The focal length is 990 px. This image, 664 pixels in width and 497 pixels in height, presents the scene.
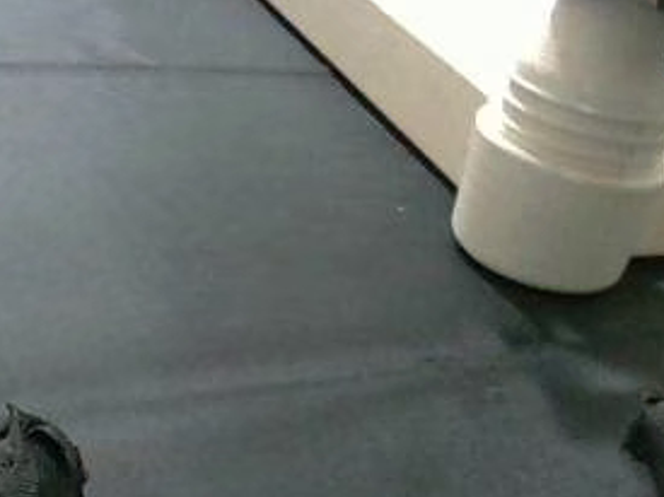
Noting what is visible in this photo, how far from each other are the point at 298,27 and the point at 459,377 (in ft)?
0.838

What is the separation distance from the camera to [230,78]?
395 mm

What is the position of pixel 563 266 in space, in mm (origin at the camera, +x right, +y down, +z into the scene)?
(63, 5, 272)

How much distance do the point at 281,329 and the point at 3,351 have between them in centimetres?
6.7

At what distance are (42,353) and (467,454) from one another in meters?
0.096

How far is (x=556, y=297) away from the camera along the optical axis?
0.286 m

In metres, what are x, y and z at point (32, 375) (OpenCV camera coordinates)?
(-0.064, 0.027, 0.206)

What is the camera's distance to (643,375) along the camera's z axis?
25.5 centimetres

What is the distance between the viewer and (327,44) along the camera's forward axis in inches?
16.74

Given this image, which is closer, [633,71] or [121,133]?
[633,71]

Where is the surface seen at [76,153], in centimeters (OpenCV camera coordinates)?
(-8.0, -2.9, 30.9)

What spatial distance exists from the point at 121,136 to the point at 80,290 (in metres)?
0.100

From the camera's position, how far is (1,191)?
0.276m

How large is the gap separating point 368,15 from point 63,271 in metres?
0.193

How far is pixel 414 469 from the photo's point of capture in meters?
0.204

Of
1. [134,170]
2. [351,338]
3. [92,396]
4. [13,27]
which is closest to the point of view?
[92,396]

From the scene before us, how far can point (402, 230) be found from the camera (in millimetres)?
306

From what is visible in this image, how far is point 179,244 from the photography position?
0.887 ft

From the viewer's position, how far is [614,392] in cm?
24.6

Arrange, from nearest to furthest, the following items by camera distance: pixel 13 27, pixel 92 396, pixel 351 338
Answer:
pixel 92 396 → pixel 351 338 → pixel 13 27

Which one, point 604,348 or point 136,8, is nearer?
point 604,348

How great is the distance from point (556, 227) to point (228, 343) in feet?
0.310
